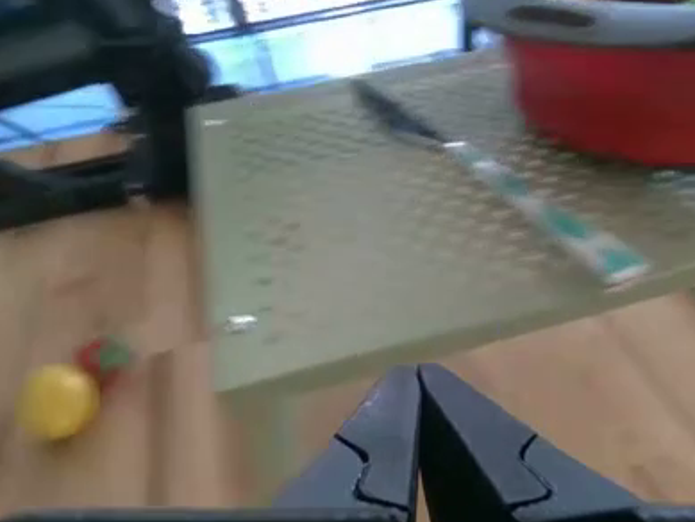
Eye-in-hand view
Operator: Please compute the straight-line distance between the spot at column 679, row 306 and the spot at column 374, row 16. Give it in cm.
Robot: Close to 341.9 cm.
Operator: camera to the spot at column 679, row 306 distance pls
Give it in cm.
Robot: 39.2 cm from the camera.
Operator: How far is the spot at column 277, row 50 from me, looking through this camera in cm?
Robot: 322.2 cm or so.
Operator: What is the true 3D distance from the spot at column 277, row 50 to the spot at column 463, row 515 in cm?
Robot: ~338.7 cm
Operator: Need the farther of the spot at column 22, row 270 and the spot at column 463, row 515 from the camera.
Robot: That would be the spot at column 22, row 270.
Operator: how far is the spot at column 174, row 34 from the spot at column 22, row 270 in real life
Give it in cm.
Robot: About 24.4 cm apart.
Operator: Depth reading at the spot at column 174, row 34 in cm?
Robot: 50.3 cm or so.
